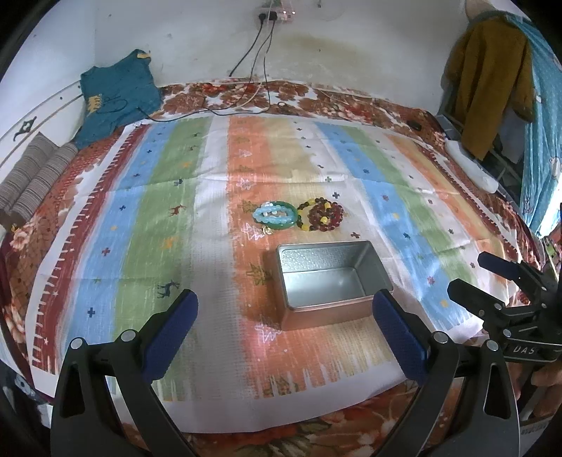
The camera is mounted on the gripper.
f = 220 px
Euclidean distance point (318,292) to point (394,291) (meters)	0.128
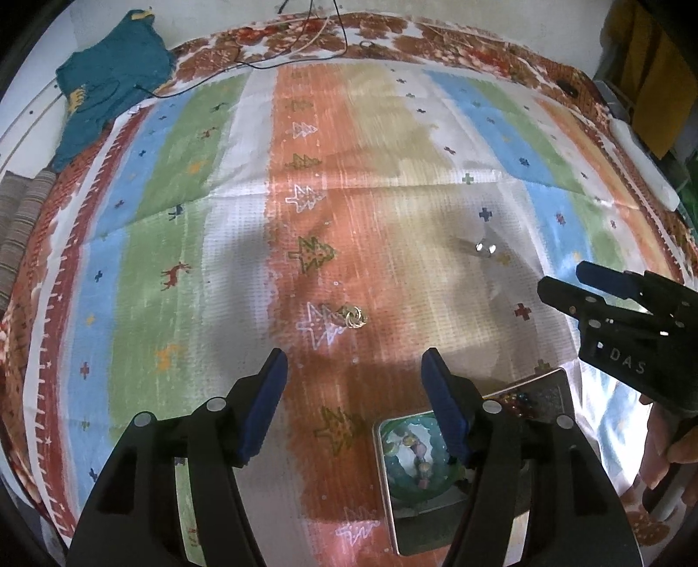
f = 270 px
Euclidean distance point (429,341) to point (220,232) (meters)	0.213
